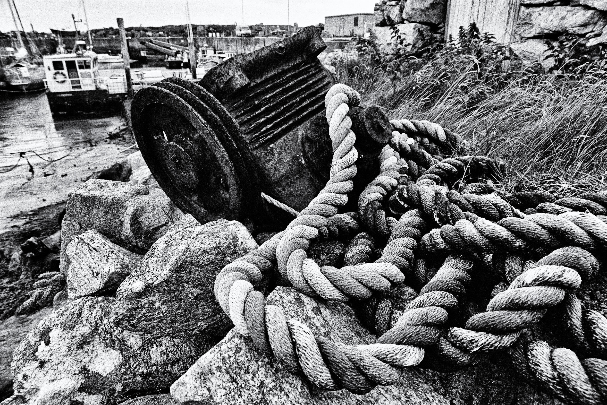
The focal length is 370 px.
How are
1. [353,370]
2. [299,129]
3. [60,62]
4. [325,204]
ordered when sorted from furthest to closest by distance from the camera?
1. [60,62]
2. [299,129]
3. [325,204]
4. [353,370]

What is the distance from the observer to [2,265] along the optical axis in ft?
13.8

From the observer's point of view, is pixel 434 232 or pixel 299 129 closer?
pixel 434 232

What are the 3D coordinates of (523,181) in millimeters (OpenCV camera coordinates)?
(1243, -118, 2119)

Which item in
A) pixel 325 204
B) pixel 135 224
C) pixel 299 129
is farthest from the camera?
pixel 135 224

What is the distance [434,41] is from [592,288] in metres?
4.88

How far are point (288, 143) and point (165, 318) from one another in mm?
1066

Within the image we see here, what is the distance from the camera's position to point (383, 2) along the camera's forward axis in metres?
6.54

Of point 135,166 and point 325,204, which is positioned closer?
point 325,204

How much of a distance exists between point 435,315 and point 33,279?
13.5 ft

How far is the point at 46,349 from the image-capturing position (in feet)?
6.07

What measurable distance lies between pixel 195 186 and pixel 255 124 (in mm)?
541

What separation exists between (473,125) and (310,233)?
197 centimetres

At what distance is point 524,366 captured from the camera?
43.8 inches

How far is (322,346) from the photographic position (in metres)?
1.08

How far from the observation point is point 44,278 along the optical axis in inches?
144

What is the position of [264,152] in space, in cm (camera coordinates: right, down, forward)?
(-21, -26, 200)

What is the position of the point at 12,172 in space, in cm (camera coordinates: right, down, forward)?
(-668, -69, 860)

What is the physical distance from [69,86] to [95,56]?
114 inches

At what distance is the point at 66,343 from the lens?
6.08ft

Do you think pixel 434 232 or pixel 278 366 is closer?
pixel 278 366

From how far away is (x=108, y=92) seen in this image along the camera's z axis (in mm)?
18969

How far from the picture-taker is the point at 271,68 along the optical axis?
7.04 feet
